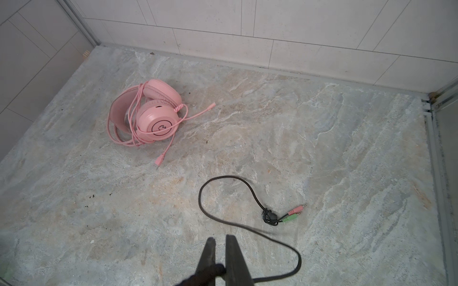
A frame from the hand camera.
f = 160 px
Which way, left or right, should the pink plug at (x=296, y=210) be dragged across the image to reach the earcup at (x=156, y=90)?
Left
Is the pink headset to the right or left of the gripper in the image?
Left
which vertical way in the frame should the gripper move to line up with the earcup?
Up
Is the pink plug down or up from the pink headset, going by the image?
Down
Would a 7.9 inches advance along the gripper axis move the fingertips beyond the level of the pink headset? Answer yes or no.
No
